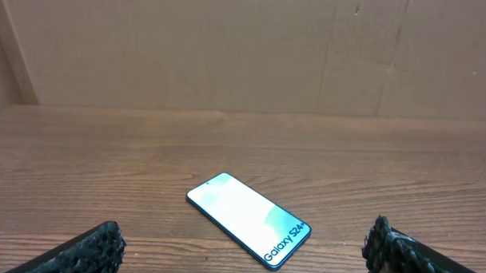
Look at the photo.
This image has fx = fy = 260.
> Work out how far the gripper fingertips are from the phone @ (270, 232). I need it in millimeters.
about 214 mm
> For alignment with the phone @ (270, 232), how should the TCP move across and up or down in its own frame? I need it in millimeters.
right: 25 mm, then down: 150 mm
